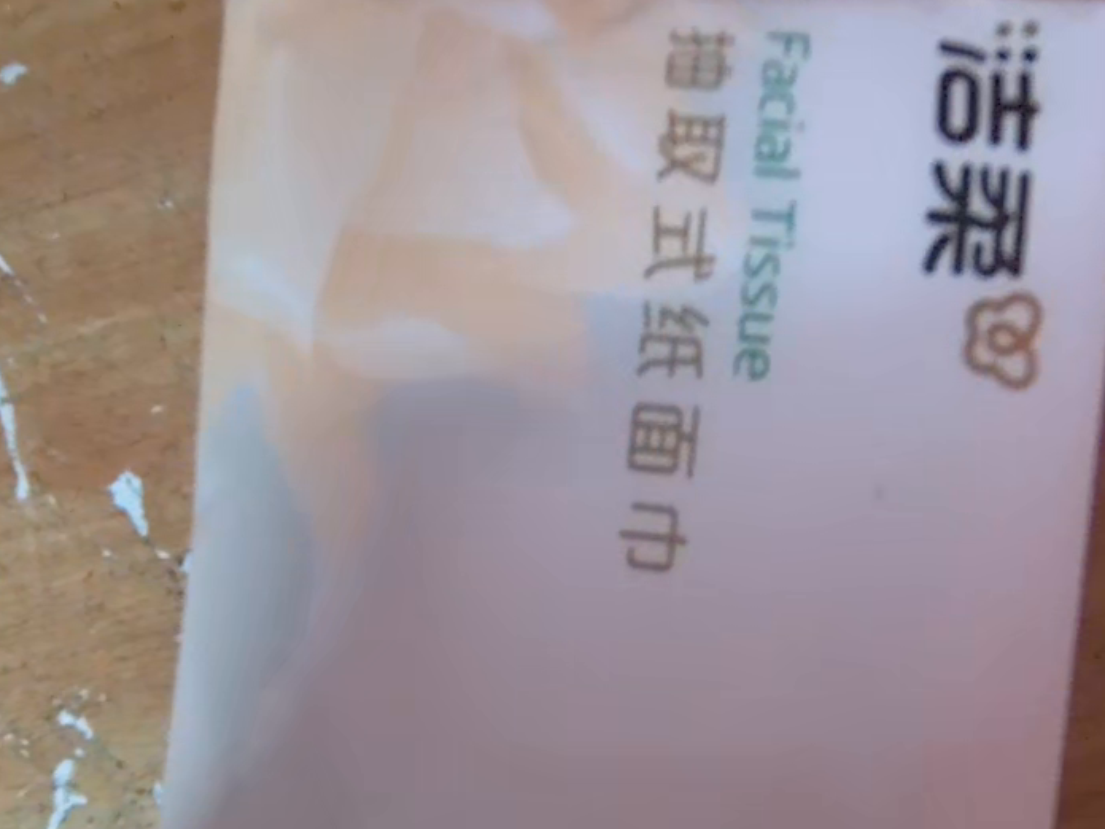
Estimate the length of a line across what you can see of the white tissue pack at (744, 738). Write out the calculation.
Real span ≈ 8.4 cm
Edge pixels: (177, 676), (1061, 774)
Apparent span = √((1061 - 177)² + (774 - 676)²) = 889 px
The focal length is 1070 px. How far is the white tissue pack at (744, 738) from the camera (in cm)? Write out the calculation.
Distance from the camera = focal length · real span / apparent span = 1070 · 8.4 / 889 = 10.1 cm
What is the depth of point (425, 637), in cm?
9.9
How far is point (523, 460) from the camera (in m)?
0.098
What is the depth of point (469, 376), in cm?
9.9
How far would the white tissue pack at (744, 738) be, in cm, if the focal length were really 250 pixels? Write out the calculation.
Distance from the camera = focal length · real span / apparent span = 250 · 8.4 / 889 = 2.4 cm
